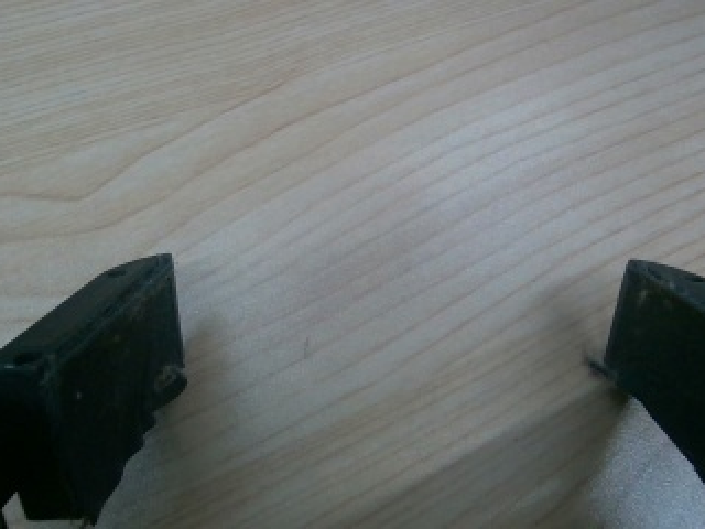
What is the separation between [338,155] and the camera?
0.399 feet

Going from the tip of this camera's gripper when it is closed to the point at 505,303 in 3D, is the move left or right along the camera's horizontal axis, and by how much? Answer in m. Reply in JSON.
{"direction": "right", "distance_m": 0.025}

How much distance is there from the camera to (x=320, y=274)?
4.24 inches

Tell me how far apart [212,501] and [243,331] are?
0.108 feet

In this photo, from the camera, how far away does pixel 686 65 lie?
0.449 ft

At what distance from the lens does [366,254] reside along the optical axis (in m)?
0.110

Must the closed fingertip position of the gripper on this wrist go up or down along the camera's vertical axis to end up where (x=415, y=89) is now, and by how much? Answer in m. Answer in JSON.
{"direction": "up", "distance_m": 0.056}

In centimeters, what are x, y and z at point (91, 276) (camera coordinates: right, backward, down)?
(-5.9, -10.7, 0.3)

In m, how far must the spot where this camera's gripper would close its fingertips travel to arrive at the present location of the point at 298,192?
0.034

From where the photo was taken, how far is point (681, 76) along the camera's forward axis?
0.135 m

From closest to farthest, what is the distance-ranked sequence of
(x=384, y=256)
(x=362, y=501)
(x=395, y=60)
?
(x=362, y=501) → (x=384, y=256) → (x=395, y=60)

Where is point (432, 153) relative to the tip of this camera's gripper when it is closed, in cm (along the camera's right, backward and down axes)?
(1.1, -0.9, -3.6)

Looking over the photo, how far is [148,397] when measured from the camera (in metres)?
0.077

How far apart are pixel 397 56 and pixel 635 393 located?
104mm

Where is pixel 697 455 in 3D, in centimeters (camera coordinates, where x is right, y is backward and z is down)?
(4.8, -6.6, 2.7)

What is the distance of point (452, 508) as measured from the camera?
8.9 centimetres

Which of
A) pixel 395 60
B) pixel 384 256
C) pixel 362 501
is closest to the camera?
pixel 362 501

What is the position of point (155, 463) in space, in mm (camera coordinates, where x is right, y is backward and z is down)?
(-38, -91, 38)

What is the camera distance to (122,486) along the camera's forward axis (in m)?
0.089

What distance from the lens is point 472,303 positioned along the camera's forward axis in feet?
0.346

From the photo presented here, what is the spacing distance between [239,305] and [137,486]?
0.129 ft

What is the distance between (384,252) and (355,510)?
0.054 meters

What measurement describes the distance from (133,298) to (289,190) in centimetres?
5.4

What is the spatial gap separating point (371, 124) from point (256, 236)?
43mm

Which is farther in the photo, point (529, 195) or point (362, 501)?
point (529, 195)

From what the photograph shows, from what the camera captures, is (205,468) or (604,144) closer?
(205,468)
